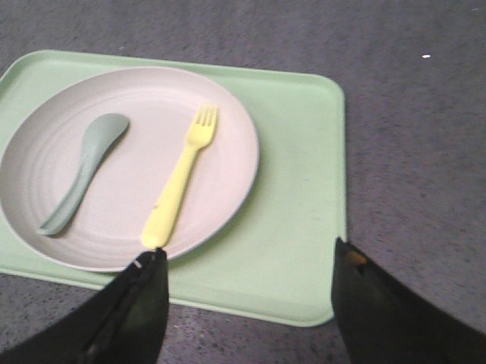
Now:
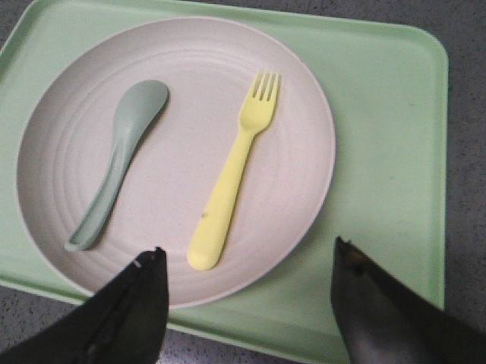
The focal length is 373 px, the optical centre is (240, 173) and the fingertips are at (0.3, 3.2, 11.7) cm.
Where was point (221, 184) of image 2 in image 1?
[170, 184]
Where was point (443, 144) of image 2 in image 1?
[343, 155]
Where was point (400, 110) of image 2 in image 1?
[311, 132]
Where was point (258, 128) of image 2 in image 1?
[201, 145]
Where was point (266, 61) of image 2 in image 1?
[207, 99]
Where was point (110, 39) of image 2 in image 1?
[82, 81]
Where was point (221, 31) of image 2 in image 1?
[172, 77]
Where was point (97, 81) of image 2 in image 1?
[69, 114]
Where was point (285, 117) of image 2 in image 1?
[223, 137]
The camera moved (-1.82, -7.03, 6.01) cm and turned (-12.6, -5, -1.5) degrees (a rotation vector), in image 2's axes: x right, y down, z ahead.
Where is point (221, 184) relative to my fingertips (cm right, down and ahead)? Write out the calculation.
In image 1: (170, 184)
Lens distortion: small
With the camera's turn undone = (170, 184) rotated by (12.6, 5, 1.5) degrees = (203, 100)
Disparity in y = 100 - 184 = -84 px
Pixels from centre = 100 - 173 = -73 px
Depth = (focal length × move down - pixels from centre × move ahead) / disparity = (373 × (-7.03) - (-73) × 6.01) / (-84) = (-2622.19 - (-438.73)) / (-84) = -2183.46 / (-84) = 26.0 cm
Right of the camera = (x - centre x) × depth / focal length = (221 - 240) × 26.0 / 373 = -1.3 cm
Down from the camera = (y - centre y) × depth / focal length = (184 - 173) × 26.0 / 373 = 0.8 cm
From the fingertips = (right, down, depth) - fingertips = (-1.3, 0.8, 26.0) - (0.3, 3.2, 11.7) = (-1.6, -2.4, 14.3) cm
Between the fingers? no
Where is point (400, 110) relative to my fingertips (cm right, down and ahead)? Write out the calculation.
In image 1: (311, 132)
Lens distortion: small
With the camera's turn undone = (311, 132) rotated by (12.6, 5, 1.5) degrees = (352, 46)
Disparity in y = 46 - 110 = -64 px
Pixels from centre = 46 - 173 = -127 px
Depth = (focal length × move down - pixels from centre × move ahead) / disparity = (373 × (-7.03) - (-127) × 6.01) / (-64) = (-2622.19 - (-763.27)) / (-64) = -1858.92 / (-64) = 29.0 cm
Right of the camera = (x - centre x) × depth / focal length = (400 - 240) × 29.0 / 373 = 12.4 cm
Down from the camera = (y - centre y) × depth / focal length = (110 - 173) × 29.0 / 373 = -4.9 cm
From the fingertips = (right, down, depth) - fingertips = (12.4, -4.9, 29.0) - (0.3, 3.2, 11.7) = (12.1, -8.1, 17.3) cm
Between the fingers? no
